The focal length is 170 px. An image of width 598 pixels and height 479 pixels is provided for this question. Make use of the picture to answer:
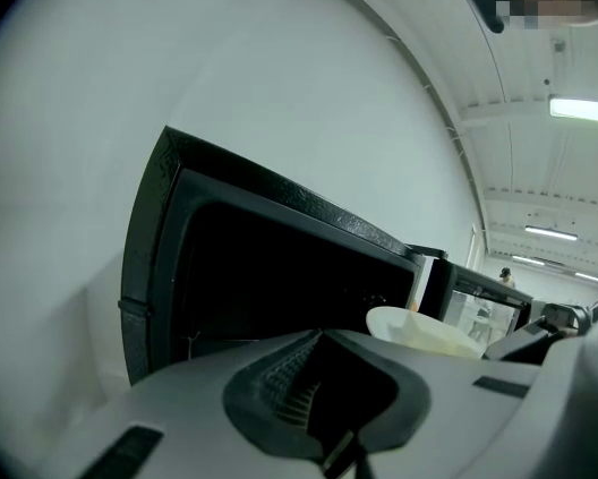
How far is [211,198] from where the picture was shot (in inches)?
3.89

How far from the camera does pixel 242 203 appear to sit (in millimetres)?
109

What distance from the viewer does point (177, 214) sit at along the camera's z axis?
0.09 m

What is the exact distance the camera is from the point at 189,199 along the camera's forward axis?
0.09 meters

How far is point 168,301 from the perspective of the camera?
0.305ft

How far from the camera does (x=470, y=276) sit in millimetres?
201

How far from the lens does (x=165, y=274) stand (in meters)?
0.09

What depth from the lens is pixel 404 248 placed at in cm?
21.1

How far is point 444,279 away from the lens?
211 millimetres
